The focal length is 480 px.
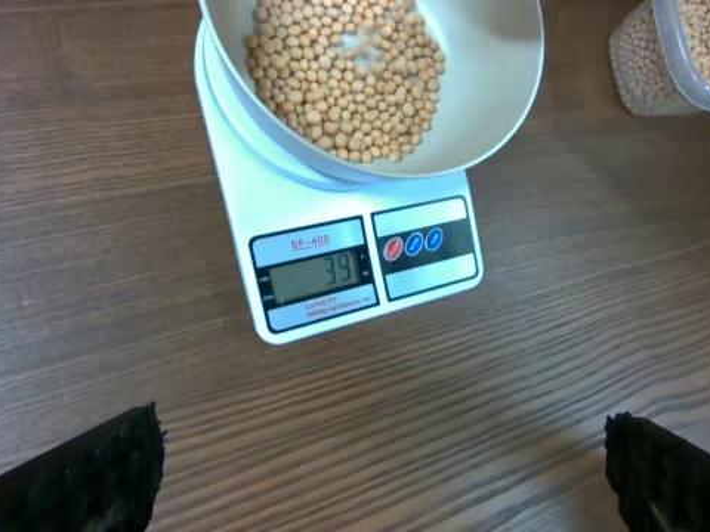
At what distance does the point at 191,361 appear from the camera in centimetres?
27.3

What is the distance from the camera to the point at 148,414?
96 mm

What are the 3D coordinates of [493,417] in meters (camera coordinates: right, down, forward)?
(0.096, 0.105, 0.325)

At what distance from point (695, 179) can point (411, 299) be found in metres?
0.31

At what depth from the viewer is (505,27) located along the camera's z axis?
25.7 centimetres

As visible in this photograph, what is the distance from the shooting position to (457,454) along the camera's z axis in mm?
314

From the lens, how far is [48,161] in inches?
10.38

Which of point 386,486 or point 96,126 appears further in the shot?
point 386,486

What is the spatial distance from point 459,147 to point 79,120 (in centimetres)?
20.5

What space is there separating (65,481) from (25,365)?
8.54 inches

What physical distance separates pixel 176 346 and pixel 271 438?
75mm

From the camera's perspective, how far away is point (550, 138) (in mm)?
363

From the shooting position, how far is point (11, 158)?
0.850ft

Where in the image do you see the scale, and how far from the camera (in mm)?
[438, 281], 306 mm

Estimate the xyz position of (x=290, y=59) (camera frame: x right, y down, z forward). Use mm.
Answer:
(-31, -102, 241)

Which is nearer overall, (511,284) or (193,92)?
(193,92)

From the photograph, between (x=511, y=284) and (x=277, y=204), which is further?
(x=511, y=284)

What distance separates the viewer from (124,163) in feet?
0.90
